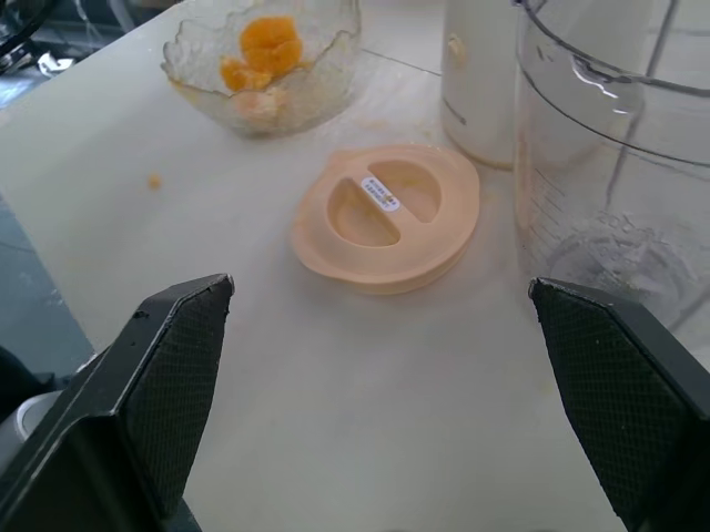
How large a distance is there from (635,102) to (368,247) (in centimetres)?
18.7

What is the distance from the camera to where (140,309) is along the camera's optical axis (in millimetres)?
73

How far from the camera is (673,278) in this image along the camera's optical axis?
14.7 centimetres

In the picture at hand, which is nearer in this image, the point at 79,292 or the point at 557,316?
the point at 557,316

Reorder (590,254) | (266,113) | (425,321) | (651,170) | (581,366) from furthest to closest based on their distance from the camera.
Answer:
(266,113)
(425,321)
(590,254)
(651,170)
(581,366)

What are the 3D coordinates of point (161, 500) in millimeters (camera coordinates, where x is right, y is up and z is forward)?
(-28, -34, 63)

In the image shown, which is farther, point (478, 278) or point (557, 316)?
point (478, 278)

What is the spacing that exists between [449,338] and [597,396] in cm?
18.3

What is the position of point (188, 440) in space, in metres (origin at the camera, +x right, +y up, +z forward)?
(-0.027, -0.029, 0.073)

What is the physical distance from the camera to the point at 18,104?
0.584 meters

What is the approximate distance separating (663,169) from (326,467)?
200mm

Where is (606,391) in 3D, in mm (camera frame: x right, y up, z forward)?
(42, -21, 72)

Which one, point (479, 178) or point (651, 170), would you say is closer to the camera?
point (651, 170)

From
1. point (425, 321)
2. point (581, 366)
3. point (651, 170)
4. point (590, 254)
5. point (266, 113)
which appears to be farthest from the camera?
point (266, 113)

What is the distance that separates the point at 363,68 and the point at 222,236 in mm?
231

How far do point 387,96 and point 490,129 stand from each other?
136 millimetres

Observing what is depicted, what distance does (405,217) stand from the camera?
283mm

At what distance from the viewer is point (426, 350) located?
254mm

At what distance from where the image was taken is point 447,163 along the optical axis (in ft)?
1.020

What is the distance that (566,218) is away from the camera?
163 mm

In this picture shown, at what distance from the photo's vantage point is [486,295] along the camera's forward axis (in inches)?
10.45

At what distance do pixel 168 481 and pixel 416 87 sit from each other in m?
0.405

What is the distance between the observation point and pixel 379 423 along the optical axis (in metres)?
0.237
